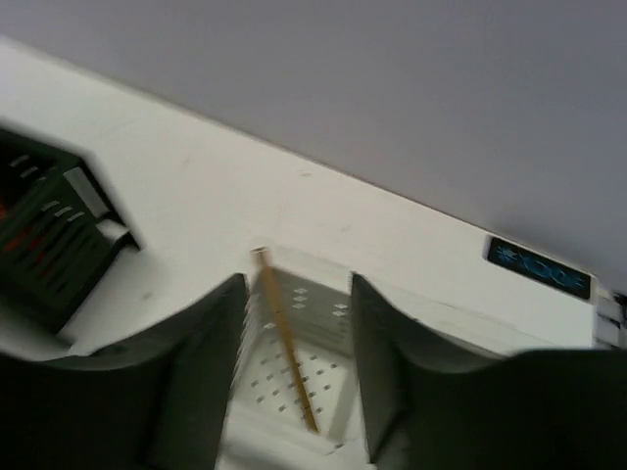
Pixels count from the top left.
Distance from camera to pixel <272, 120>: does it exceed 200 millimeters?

yes

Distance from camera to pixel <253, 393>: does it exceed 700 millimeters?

no

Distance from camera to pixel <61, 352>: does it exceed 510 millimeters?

no

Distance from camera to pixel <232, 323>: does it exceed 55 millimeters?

yes

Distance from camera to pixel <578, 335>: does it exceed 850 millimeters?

no

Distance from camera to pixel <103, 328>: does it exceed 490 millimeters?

no

